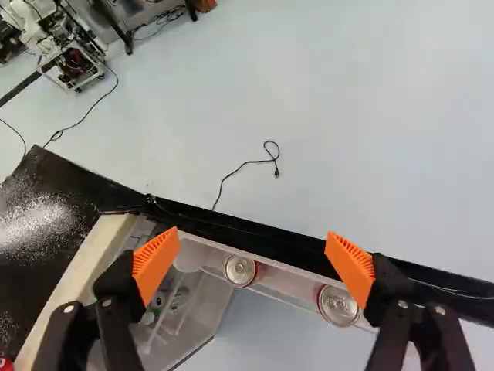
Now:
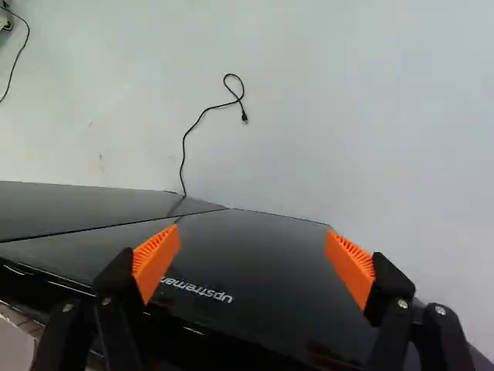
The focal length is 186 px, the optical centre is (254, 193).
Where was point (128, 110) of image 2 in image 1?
[182, 152]
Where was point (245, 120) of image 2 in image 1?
[277, 175]
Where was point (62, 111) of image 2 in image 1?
[127, 143]
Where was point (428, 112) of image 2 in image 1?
[431, 191]
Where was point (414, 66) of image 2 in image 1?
[417, 156]
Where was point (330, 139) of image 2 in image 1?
[348, 200]
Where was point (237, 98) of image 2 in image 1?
[273, 158]
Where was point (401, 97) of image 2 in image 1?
[407, 176]
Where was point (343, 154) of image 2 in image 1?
[358, 214]
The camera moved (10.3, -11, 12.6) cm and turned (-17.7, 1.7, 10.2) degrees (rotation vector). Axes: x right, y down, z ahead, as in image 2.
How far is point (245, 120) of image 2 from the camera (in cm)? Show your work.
In image 1: (277, 175)
Lens distortion: small
Without the rotation = (277, 175) rotated by (17.7, -1.7, -10.2) degrees = (264, 110)
Disparity in x = 264 - 245 = 19 px
Pixels from centre = 264 - 254 = 10 px
Depth = (focal length * move right - pixels from centre * move ahead) / disparity = (186 * 10.3 - 10 * 12.6) / 19 = (1915.8 - 126) / 19 = 1789.8 / 19 = 94.2 cm
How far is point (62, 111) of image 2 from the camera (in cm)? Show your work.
In image 1: (127, 143)
Lens distortion: too large to triangulate
Estimated depth: about 126.8 cm
